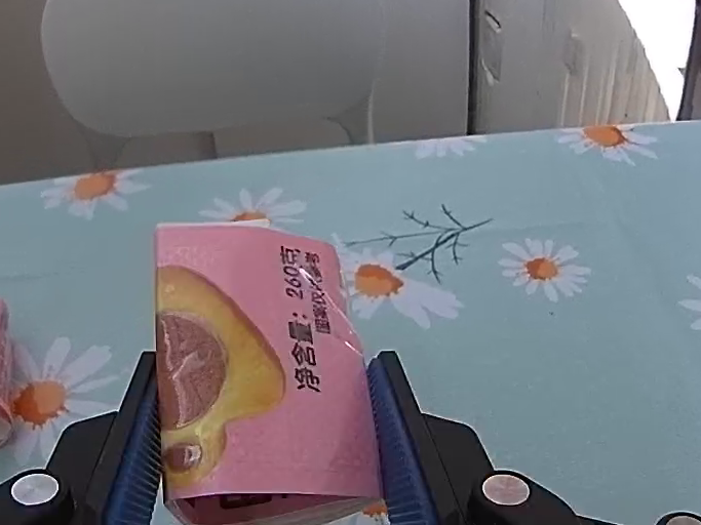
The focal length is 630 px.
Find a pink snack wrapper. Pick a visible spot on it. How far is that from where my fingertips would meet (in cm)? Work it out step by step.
Where the fingertips would meet: at (262, 390), depth: about 12.9 cm
Pink snack wrapper: at (263, 393), depth: about 10.8 cm
Forward = object depth - fingertip depth = 10.8 - 12.9 = -2.1 cm
Right of the fingertips: about 0.0 cm
Down from the fingertips: about -0.5 cm
Straight-line distance = sqrt(forward^2 + right^2 + down^2) = sqrt((-2.1)^2 + 0.0^2 + (-0.5)^2) = 2.2 cm
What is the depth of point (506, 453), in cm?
19.2
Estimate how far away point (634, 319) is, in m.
0.226
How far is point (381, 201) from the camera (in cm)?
31.4
